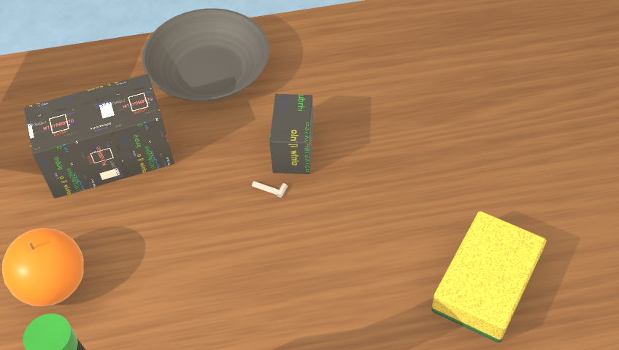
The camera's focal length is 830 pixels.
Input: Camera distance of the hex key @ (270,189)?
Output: about 86.4 centimetres
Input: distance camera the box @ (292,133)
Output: about 84.4 centimetres
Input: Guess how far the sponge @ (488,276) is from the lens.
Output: about 76.6 centimetres
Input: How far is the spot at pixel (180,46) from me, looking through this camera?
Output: about 98.5 centimetres
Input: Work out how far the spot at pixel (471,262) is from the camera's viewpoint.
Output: about 77.5 centimetres
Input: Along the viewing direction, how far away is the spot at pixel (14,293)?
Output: about 76.3 centimetres
